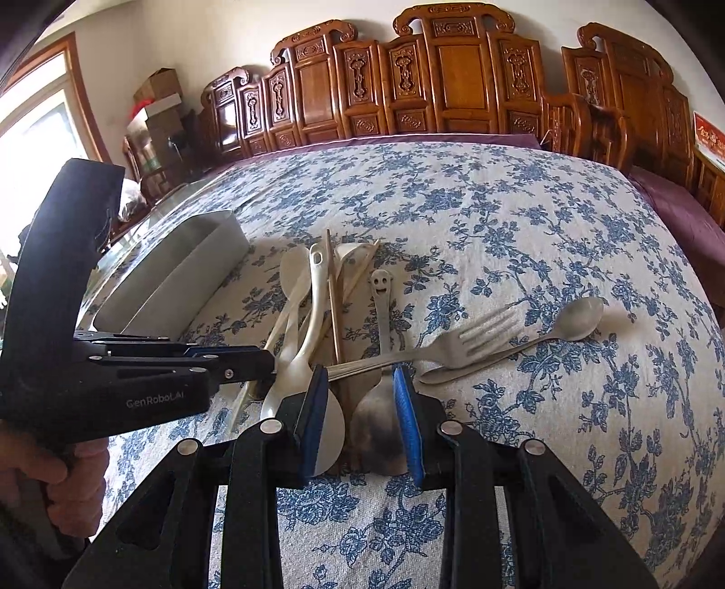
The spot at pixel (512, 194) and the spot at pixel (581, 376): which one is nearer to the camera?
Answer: the spot at pixel (581, 376)
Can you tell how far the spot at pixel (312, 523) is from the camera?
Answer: ~4.4 inches
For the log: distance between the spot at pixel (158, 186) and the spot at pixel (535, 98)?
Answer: ~83.3 inches
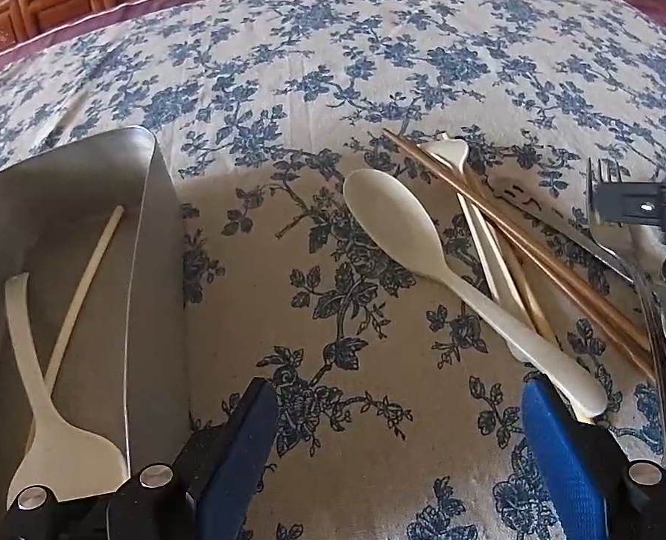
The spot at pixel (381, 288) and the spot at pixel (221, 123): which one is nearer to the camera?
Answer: the spot at pixel (381, 288)
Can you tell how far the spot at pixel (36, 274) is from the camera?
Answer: ~8.8 inches
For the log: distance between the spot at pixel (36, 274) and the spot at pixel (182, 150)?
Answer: ~4.8 inches
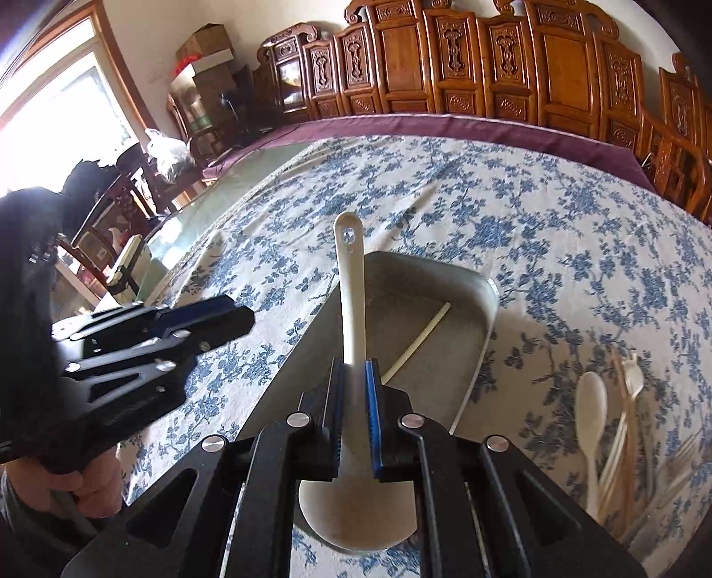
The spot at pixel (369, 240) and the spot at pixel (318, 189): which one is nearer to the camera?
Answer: the spot at pixel (369, 240)
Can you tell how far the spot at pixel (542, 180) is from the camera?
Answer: ~12.7 inches
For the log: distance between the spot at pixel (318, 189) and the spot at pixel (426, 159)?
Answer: ~7.7 inches
